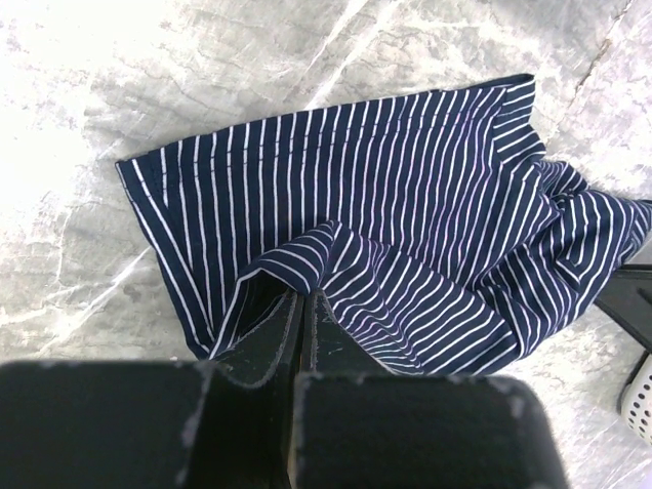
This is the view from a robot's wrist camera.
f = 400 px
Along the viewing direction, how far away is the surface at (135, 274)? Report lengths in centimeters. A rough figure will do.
16 cm

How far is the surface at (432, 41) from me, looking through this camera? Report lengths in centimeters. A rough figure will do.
18 cm

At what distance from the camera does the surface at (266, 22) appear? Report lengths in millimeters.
149 mm

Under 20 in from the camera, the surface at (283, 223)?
yes

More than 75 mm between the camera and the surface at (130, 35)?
yes

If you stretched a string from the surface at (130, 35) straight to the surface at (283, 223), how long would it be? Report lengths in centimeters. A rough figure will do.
9 cm

